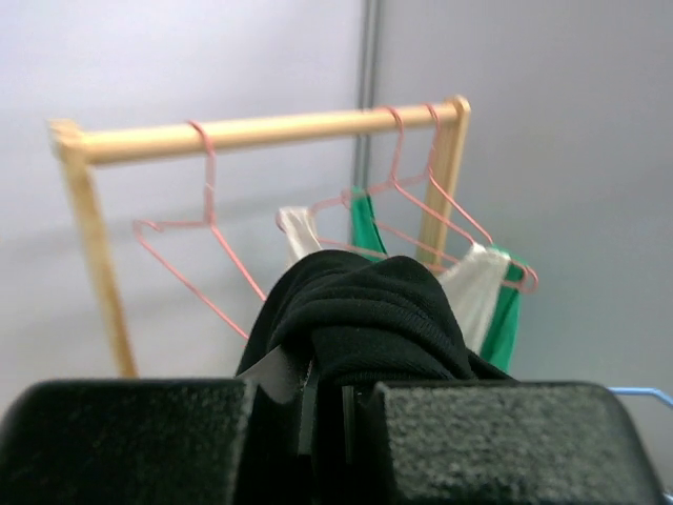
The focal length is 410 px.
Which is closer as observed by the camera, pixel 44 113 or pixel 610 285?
pixel 44 113

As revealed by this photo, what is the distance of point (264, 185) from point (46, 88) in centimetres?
37.4

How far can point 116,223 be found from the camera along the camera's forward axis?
2.052 ft

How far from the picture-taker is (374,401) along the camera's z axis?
0.041 meters

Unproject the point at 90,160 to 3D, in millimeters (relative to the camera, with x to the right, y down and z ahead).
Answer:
(-216, -85, 355)

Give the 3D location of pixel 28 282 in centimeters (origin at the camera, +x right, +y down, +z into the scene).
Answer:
(-43.3, 3.3, 56.9)

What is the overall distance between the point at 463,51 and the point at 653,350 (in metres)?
0.587

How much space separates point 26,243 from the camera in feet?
1.805

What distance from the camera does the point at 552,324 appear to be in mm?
756

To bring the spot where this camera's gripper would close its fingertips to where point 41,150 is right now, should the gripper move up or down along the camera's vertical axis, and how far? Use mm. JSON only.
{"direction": "up", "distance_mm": 155}

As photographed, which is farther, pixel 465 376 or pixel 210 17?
pixel 210 17

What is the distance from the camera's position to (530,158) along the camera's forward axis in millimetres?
695

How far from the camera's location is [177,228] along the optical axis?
0.702 m

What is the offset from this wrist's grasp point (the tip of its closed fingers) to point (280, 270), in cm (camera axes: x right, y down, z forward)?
(-12.9, 0.9, 76.5)

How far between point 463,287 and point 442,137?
0.783 ft

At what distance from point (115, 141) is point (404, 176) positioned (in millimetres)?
635

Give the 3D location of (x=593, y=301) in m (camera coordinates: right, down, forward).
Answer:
(0.431, 0.072, 0.693)

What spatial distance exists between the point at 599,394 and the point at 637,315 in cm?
76.9

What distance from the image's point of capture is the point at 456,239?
0.852 meters

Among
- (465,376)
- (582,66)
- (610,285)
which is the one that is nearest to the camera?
(465,376)

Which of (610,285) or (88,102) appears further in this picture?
(610,285)

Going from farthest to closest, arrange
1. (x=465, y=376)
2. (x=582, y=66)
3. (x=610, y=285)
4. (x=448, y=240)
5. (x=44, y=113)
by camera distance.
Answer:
(x=448, y=240) → (x=610, y=285) → (x=582, y=66) → (x=44, y=113) → (x=465, y=376)

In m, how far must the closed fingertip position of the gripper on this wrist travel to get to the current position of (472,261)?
0.456

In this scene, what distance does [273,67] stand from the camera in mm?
714

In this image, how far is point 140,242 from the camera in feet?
2.176

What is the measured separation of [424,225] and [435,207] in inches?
1.72

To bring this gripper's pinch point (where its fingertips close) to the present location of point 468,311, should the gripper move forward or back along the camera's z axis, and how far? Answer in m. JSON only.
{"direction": "forward", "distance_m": 0.450}
